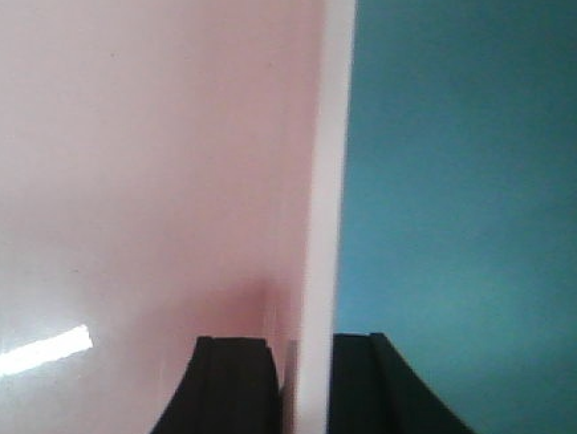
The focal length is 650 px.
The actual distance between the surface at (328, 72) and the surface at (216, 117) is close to 6 centimeters.
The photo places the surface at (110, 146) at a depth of 17 centimeters.
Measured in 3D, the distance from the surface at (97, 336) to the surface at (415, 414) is 11 centimeters.
